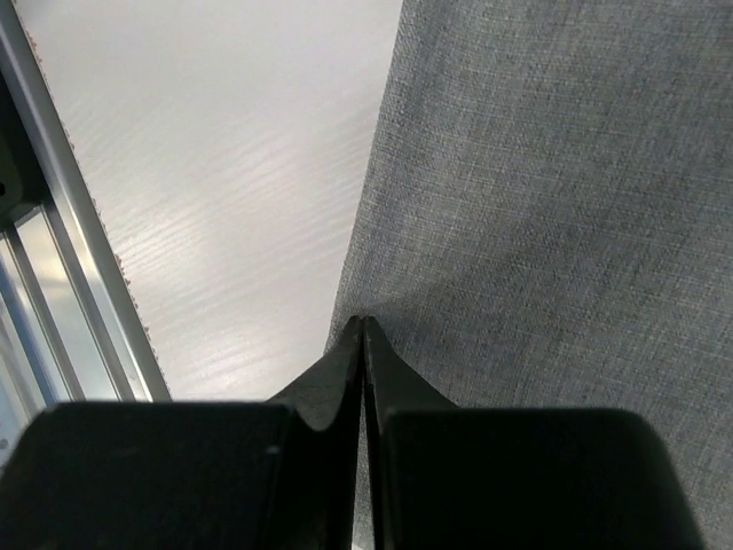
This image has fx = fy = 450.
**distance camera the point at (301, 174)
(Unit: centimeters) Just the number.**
15.6

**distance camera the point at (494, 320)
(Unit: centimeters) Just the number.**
13.5

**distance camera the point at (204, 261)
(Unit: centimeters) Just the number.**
17.5

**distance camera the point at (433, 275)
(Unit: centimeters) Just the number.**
14.0

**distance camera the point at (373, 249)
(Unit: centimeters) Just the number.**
14.4

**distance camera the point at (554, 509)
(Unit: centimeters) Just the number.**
2.9

